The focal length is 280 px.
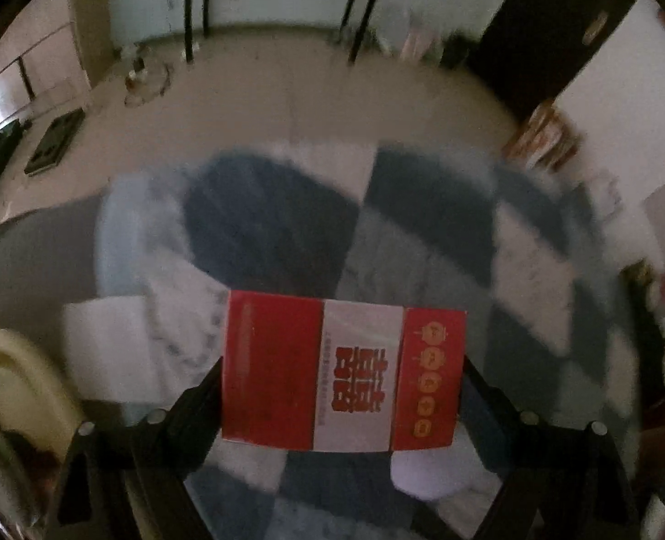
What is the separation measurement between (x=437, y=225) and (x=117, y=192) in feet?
0.819

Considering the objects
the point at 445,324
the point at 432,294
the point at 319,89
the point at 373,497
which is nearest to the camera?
the point at 445,324

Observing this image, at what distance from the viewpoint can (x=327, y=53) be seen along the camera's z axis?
1.196 m

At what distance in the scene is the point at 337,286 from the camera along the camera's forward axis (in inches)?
6.91

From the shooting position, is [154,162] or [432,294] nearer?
[432,294]

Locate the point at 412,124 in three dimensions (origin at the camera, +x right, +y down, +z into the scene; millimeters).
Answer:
(347, -647, 1079)

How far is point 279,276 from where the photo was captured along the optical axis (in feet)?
0.553

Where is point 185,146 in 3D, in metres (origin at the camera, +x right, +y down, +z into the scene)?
(-0.486, -0.412, 0.769)

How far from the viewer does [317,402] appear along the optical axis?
0.269 ft

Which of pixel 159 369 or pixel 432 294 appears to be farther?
pixel 432 294

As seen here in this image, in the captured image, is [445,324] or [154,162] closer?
[445,324]

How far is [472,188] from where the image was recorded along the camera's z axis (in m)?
0.234

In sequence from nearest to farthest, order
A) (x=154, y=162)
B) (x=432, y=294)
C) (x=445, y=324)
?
(x=445, y=324) < (x=432, y=294) < (x=154, y=162)

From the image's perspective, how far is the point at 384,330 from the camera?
8.9 cm

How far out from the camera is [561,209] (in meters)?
0.259

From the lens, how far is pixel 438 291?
19.2 centimetres

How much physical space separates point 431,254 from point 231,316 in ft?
0.524

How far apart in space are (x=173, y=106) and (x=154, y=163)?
1.052 ft

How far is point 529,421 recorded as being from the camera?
0.194 ft

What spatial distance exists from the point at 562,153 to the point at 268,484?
151.5cm

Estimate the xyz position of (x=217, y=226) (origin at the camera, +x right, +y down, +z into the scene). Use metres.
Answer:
(-0.074, -0.029, 0.167)

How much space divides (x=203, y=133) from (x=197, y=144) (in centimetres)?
5.8

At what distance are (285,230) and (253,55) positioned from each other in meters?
1.441
